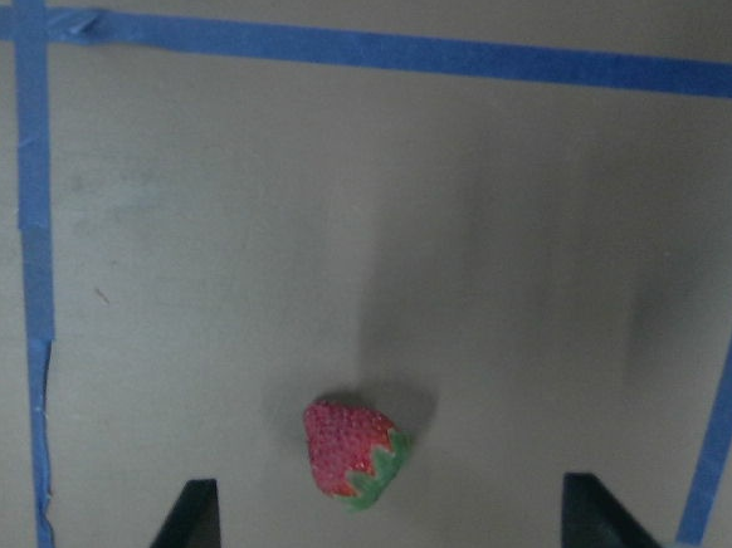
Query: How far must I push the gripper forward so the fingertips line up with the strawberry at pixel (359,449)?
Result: 1.9 centimetres
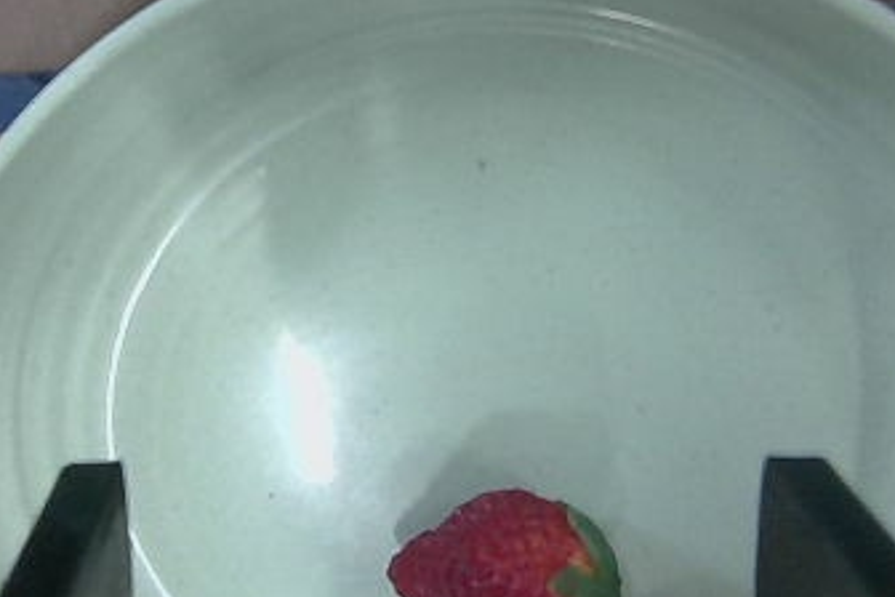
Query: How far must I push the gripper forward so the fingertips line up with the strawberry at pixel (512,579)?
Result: 3.7 centimetres
